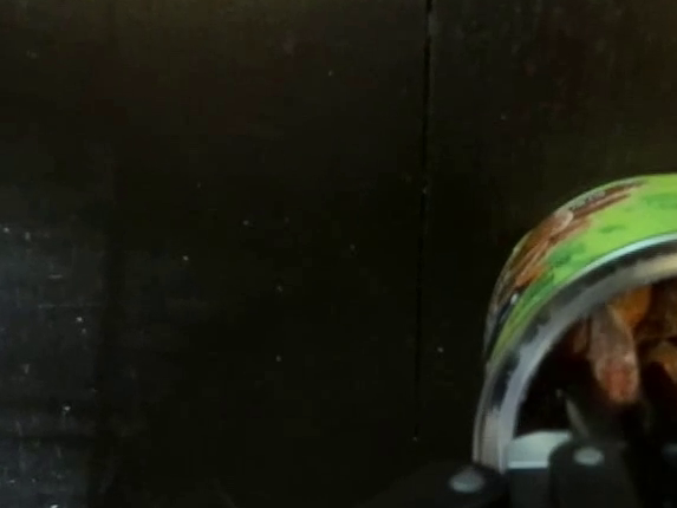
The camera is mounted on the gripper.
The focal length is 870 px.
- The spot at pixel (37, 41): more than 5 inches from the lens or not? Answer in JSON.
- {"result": true}
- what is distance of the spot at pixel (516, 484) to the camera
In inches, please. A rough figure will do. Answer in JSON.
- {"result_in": 5}
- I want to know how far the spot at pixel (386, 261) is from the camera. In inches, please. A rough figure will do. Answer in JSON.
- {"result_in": 9}
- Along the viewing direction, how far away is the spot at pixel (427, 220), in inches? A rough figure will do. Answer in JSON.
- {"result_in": 8}
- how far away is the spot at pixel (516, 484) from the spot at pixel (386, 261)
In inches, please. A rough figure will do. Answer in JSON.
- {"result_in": 4}
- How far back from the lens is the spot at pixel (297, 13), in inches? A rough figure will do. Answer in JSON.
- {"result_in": 8}
